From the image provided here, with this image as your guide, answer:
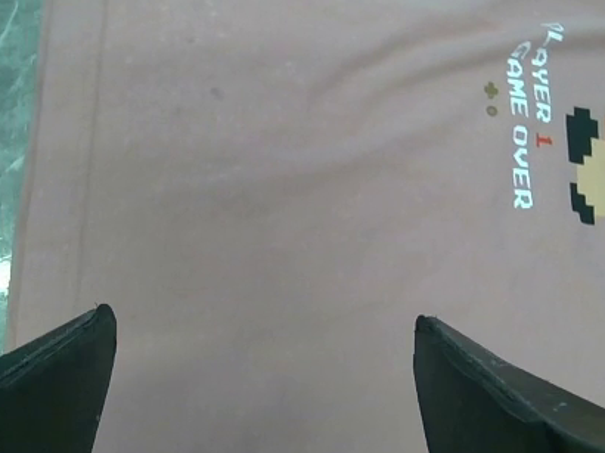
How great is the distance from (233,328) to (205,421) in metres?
0.05

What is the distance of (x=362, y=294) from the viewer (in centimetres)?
32.7

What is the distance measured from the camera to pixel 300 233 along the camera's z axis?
32.1cm

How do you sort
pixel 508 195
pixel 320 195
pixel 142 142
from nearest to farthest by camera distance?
pixel 142 142 → pixel 320 195 → pixel 508 195

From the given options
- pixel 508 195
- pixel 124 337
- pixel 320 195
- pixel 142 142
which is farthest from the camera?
pixel 508 195

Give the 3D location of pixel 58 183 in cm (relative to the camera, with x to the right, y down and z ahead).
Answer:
(-12.1, -2.1, 28.2)

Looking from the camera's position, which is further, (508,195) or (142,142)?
(508,195)

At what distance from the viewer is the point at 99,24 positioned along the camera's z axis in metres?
0.30

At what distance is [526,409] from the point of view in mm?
85

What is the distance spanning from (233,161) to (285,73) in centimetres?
6.3

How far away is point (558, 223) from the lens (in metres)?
0.38

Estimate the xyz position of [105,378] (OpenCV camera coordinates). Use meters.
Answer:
(-0.049, 0.038, 0.141)

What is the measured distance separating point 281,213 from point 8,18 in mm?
170

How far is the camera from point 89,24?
0.992 feet

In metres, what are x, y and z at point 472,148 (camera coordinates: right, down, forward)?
(0.107, -0.049, 0.370)

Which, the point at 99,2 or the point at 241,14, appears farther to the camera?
the point at 241,14

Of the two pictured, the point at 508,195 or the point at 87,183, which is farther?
the point at 508,195

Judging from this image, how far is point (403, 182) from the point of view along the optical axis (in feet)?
1.14

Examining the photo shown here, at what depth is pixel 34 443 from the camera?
10.0cm

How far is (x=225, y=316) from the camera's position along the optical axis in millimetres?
298

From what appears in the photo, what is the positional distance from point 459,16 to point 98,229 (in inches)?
10.46

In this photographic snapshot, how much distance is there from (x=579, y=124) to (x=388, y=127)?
0.15m

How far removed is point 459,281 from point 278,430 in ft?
0.46
